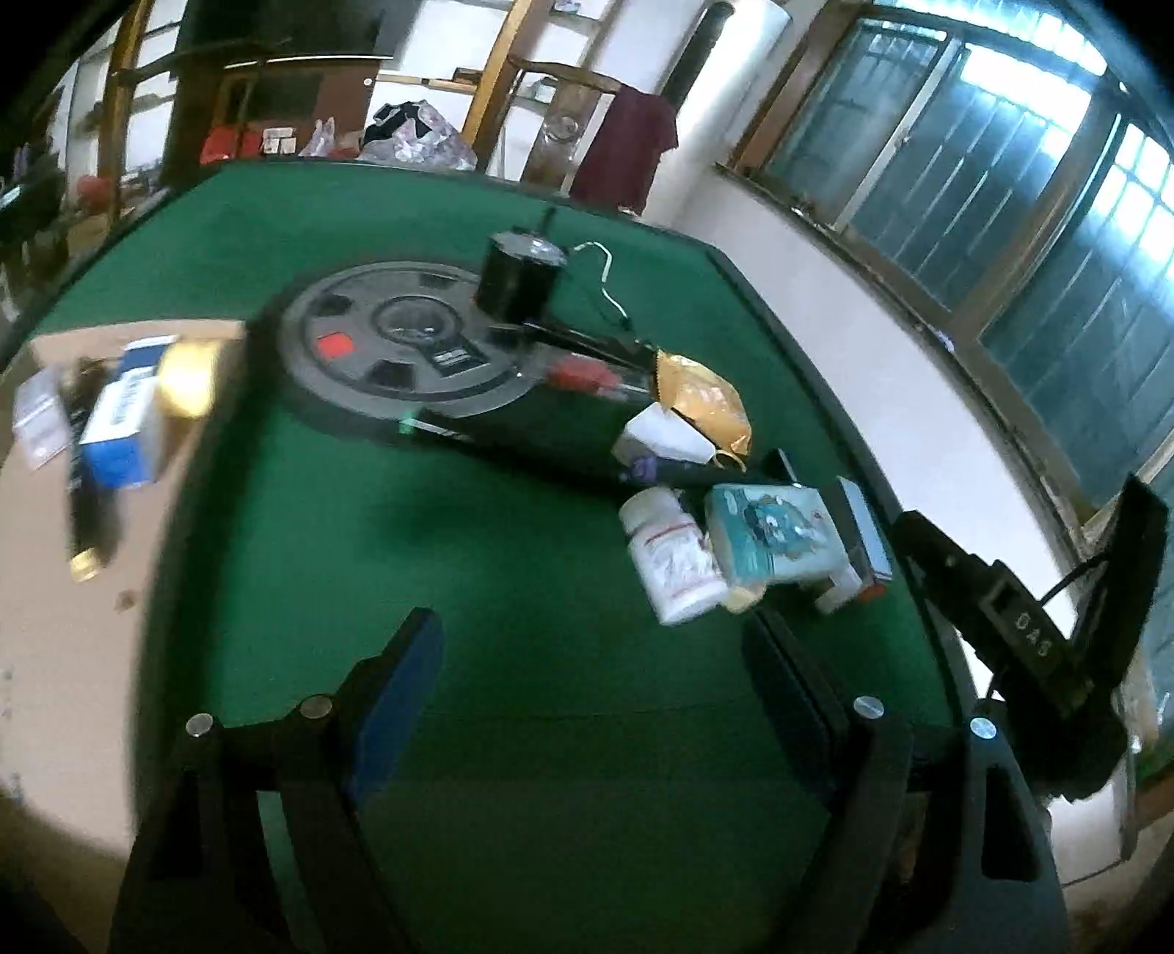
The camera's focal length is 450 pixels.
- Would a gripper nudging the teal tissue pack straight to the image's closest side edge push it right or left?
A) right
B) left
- A)
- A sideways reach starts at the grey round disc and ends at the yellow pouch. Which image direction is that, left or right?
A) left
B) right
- B)
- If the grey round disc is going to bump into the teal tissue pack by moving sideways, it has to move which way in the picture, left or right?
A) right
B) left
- A)
